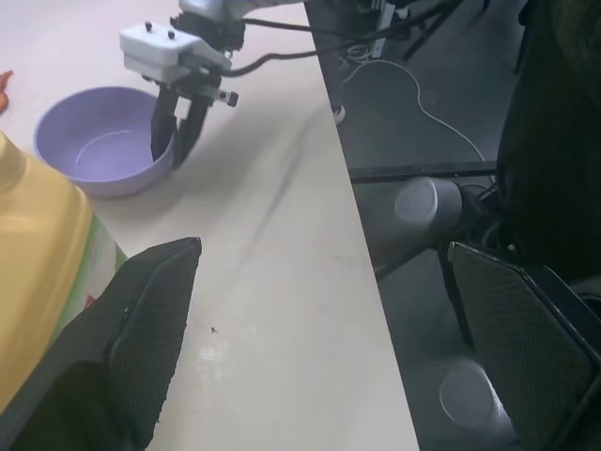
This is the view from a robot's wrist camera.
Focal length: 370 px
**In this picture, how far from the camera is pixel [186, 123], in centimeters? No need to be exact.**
32 cm

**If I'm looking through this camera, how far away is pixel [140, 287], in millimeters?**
68 mm

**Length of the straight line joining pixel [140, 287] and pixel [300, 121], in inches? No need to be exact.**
15 in

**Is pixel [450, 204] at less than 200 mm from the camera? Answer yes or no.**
no

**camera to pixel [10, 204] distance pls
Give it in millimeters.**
169 mm

